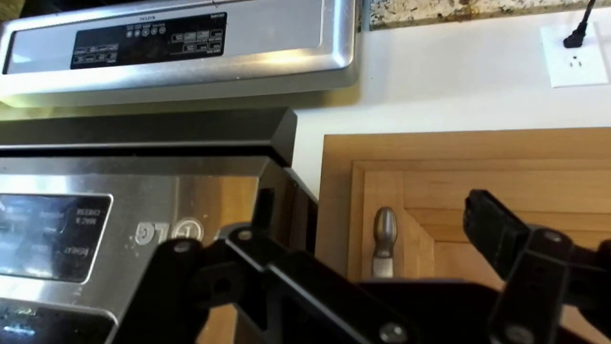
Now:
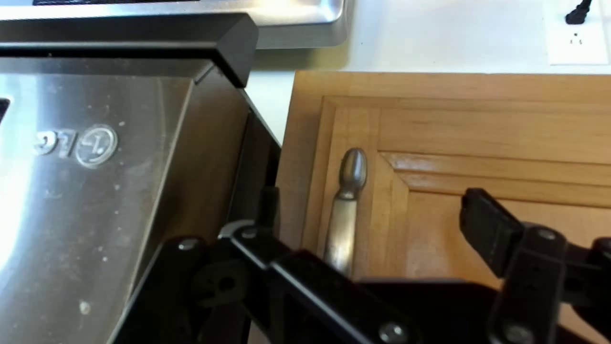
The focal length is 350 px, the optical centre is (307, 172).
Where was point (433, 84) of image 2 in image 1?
[446, 143]
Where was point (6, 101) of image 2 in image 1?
[108, 198]
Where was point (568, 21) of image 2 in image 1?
[566, 45]
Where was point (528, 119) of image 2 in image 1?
[532, 175]
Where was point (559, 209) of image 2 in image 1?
hidden
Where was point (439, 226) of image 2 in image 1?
[463, 272]
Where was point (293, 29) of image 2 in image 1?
[309, 76]
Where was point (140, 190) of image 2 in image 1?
hidden
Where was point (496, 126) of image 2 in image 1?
[505, 183]
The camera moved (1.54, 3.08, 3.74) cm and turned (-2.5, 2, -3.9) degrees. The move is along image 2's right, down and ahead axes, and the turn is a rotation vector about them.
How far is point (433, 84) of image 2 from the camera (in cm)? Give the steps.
In image 1: (446, 143)
Lens distortion: small
Without the rotation = (446, 143) rotated by (2.5, -2, 3.9) degrees = (435, 137)
Disparity in y = 137 − 84 = 53 px
Pixels from centre = 137 − 172 = -35 px
Depth = (focal length × move down − pixels from centre × move ahead) / disparity = (350 × 3.08 − (-35) × 3.74) / 53 = (1078 − (-130.9)) / 53 = 1208.9 / 53 = 22.8 cm
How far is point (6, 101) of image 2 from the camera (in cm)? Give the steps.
In image 1: (108, 198)
Lens distortion: small
Without the rotation = (108, 198) rotated by (2.5, -2, 3.9) degrees = (91, 169)
Disparity in x = 91 − 6 = 85 px
Pixels from centre = 91 − 307 = -216 px
Depth = (focal length × move right − pixels from centre × move ahead) / disparity = (350 × 1.54 − (-216) × 3.74) / 85 = (539 − (-807.84)) / 85 = 1346.84 / 85 = 15.8 cm
